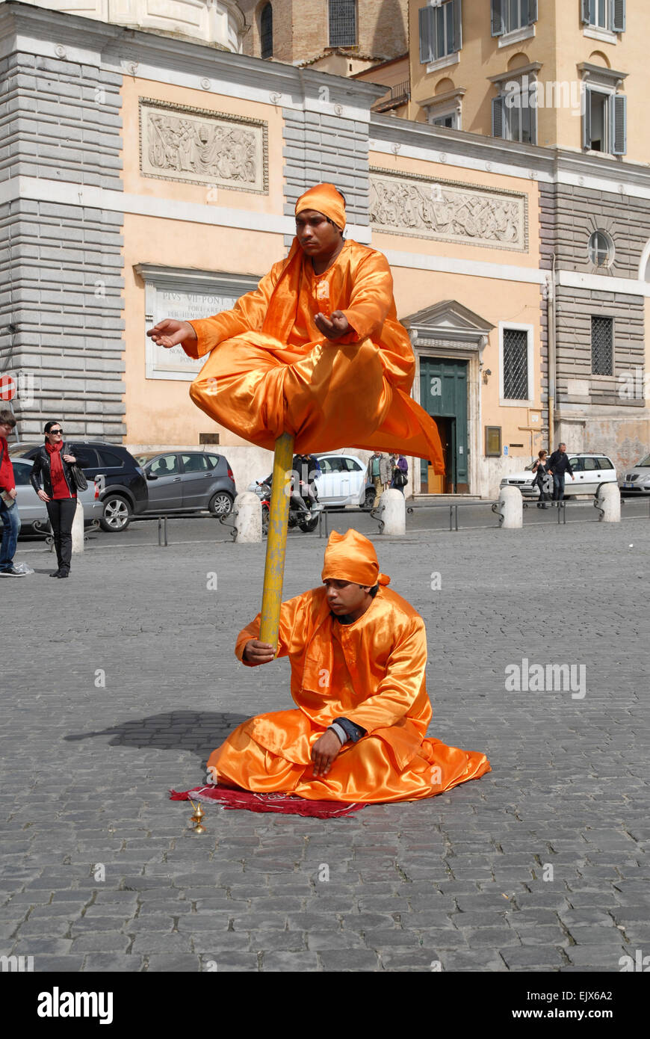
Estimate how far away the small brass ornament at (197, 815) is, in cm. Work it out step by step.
Endpoints: (197, 801), (198, 834)
Actual size: about 12.0 cm
Size in the image = sqrt((198 - 197)^2 + (834 - 801)^2) = 33 px
Focal length: about 1290 px
Depth = focal length * actual size / size in the image = 1290 * 12.0 / 33 = 469.1 cm
